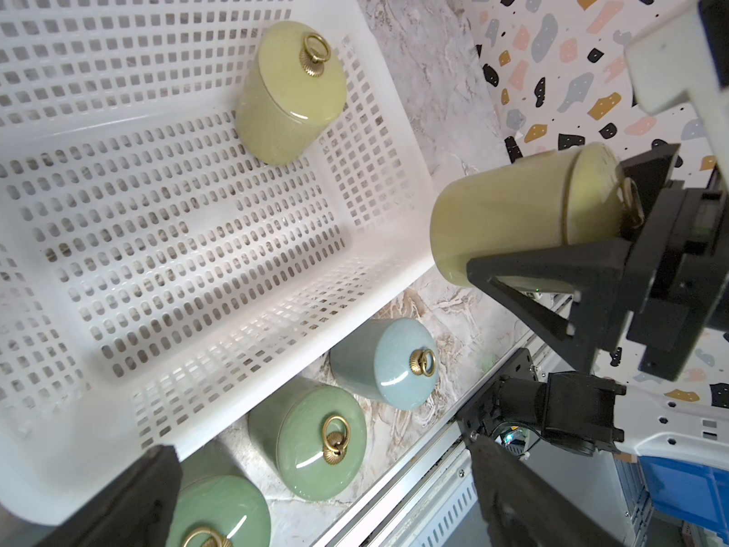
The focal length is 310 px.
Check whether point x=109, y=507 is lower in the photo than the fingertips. yes
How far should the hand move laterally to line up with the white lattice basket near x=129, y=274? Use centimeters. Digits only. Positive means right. -16.5
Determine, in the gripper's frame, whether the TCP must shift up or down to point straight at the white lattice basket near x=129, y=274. down
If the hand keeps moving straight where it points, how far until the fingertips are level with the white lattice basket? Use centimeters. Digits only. 16.9
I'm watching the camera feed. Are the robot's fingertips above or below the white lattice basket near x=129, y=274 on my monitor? below
